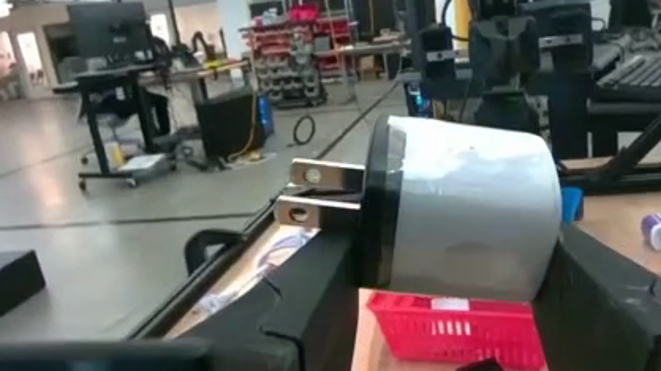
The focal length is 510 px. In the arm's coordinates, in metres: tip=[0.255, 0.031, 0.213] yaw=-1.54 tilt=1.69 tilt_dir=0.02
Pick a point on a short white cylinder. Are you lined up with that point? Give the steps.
Short white cylinder: pixel (465, 210)
Spot straight below the gripper: (445, 232)
Gap right in the image ~ 0.002 m
Gap up in the image ~ -0.018 m (as if seen from straight overhead; perspective puts the point's pixel above the landing spot)
Image right, in the arm's axes = (cos(yaw), sin(yaw)) = (cos(-1.54), sin(-1.54)) = (0.031, -1.000)
Image up, in the arm's axes = (-sin(yaw), cos(yaw)) = (1.000, 0.031)
Move = gap right * image right + gap up * image up = 0.002 * (0.031, -1.000) + (-0.018) * (1.000, 0.031) = (-0.018, -0.003) m
New position = tip + move = (0.255, 0.031) + (-0.018, -0.003) = (0.237, 0.028) m
Length of the move = sqrt((-0.018)**2 + (-0.003)**2) = 0.018 m
Lined up (within 0.02 m)? 0.018 < 0.02, so yes
